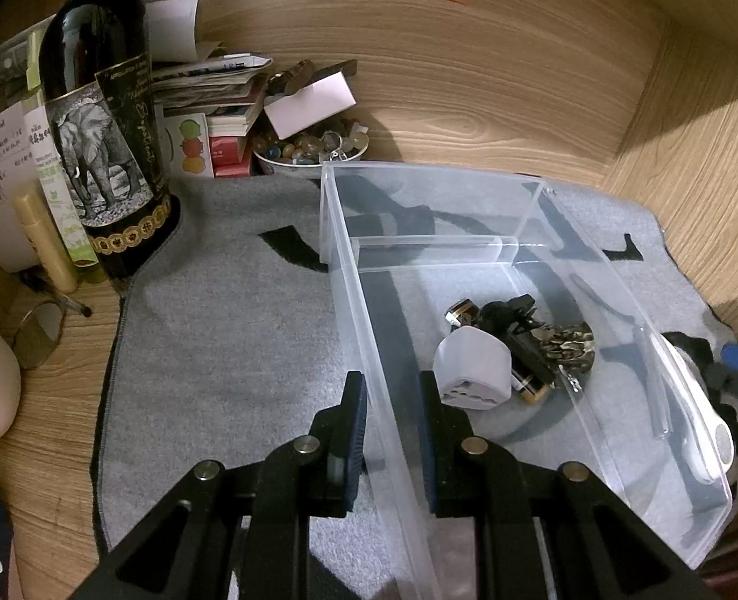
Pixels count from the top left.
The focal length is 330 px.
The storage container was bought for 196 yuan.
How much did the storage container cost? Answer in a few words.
196 yuan

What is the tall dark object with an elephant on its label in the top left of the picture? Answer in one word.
Bottle

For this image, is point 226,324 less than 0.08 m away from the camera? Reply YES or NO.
NO

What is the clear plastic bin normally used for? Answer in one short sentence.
It is used for storing and organizing small items.

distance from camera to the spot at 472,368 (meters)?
0.147 m

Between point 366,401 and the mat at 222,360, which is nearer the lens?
point 366,401

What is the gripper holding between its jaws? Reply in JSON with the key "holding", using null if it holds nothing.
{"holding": null}

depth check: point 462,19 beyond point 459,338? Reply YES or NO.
YES

